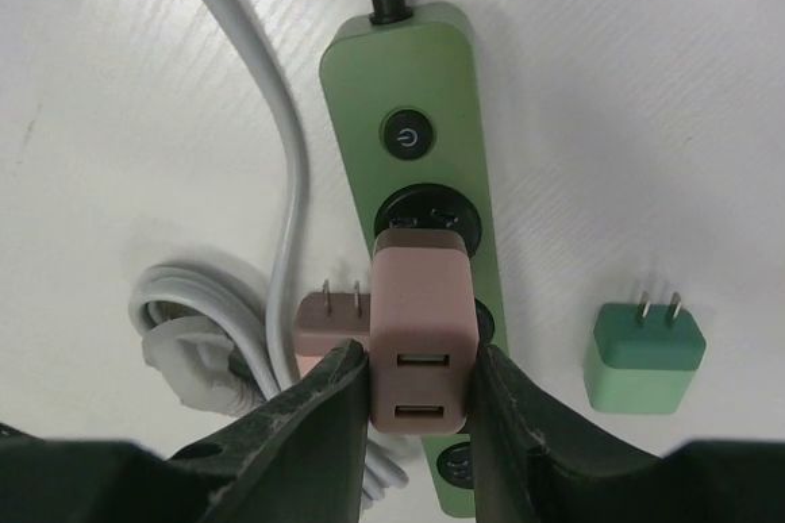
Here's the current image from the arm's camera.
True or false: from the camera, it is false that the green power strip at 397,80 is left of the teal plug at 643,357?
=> False.
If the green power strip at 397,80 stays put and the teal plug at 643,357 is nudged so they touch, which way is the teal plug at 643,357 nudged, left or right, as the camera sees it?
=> Left.
